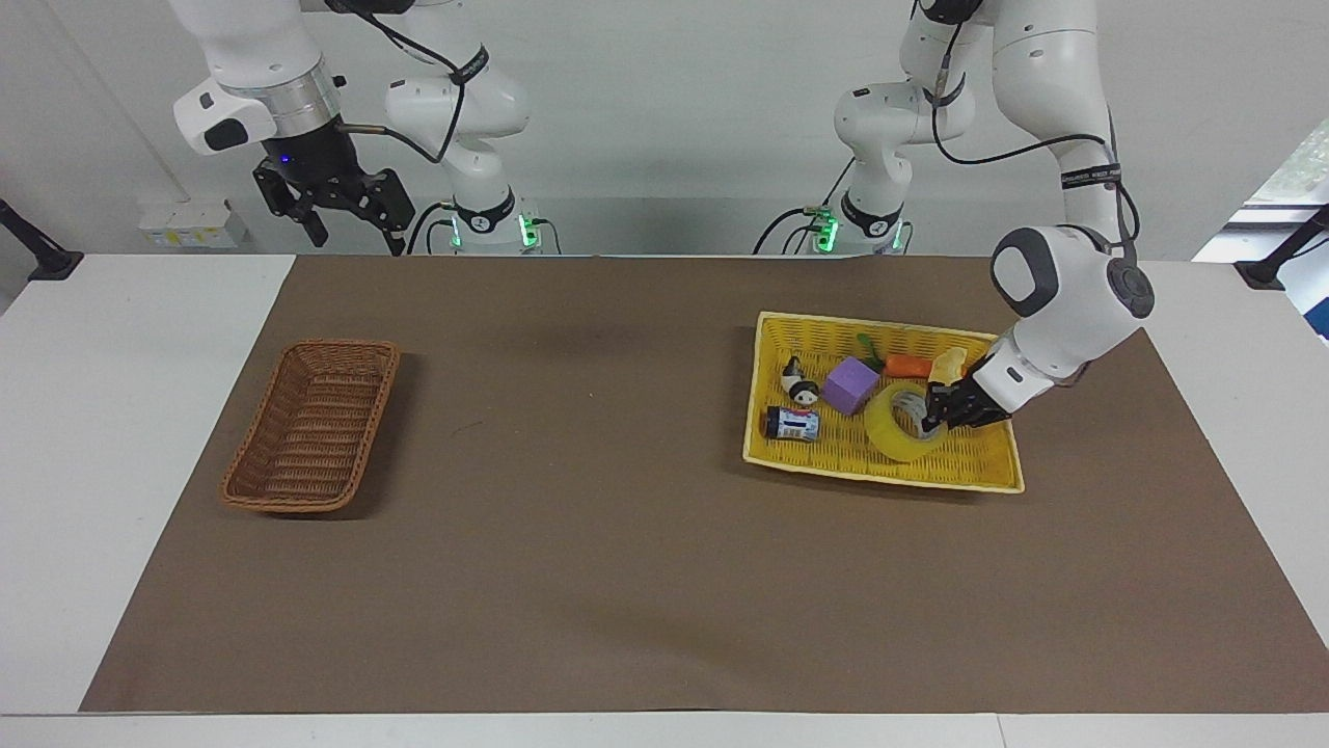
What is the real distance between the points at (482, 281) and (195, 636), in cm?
69.4
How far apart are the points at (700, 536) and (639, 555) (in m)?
0.091
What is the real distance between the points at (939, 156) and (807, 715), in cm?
155.7
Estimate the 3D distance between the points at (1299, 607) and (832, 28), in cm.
138.9
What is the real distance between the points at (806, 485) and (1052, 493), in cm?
37.0
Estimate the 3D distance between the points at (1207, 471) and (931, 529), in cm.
47.0
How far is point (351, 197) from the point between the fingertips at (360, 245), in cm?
8.5
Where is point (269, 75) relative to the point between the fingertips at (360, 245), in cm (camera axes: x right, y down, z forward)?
2.3, -9.6, -20.2
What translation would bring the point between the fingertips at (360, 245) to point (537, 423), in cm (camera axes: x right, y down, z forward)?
13.6, 22.3, 31.0
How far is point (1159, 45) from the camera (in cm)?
155.6
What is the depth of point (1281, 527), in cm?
94.0
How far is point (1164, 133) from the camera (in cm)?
176.0
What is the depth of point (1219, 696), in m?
0.800
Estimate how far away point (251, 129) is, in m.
0.537
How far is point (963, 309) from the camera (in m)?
1.172
